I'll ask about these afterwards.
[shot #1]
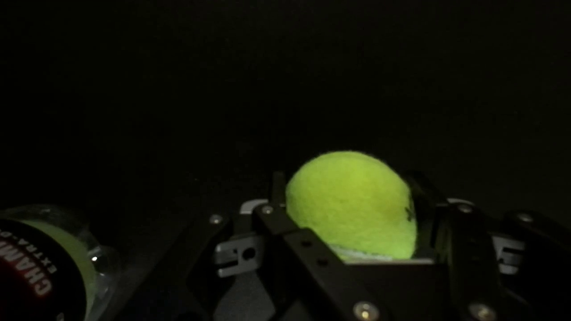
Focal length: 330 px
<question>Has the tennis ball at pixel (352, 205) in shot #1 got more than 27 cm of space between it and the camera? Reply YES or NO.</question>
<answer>NO</answer>
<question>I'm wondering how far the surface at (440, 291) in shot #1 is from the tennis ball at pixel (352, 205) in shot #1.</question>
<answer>5.5 cm</answer>
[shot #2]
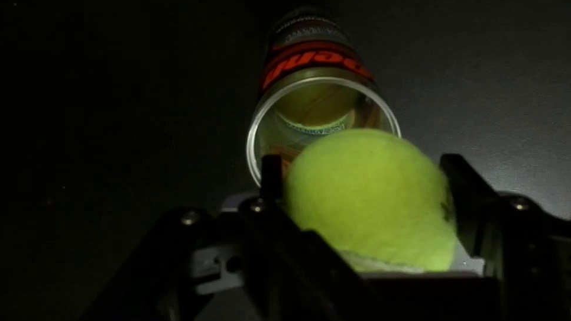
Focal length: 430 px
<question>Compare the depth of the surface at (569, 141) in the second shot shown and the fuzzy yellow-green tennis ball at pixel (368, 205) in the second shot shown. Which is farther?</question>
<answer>The surface at (569, 141) in the second shot shown</answer>
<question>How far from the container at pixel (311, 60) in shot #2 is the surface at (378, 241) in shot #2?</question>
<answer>12.4 cm</answer>
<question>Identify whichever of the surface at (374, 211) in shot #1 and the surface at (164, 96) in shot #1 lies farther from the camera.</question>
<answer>The surface at (164, 96) in shot #1</answer>
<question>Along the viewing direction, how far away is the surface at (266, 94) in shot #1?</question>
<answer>19.1 cm</answer>
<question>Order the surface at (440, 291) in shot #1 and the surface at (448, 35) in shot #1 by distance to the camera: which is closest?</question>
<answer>The surface at (440, 291) in shot #1</answer>
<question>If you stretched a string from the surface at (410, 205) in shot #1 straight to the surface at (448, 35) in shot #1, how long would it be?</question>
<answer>11.4 cm</answer>
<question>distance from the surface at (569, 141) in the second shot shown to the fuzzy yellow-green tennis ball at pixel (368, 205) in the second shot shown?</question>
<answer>41.0 cm</answer>
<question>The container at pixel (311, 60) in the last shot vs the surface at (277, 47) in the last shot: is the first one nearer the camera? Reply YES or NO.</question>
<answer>YES</answer>
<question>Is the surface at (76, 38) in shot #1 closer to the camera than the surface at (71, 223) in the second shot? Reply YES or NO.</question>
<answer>YES</answer>
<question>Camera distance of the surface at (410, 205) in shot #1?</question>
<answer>15.3 cm</answer>
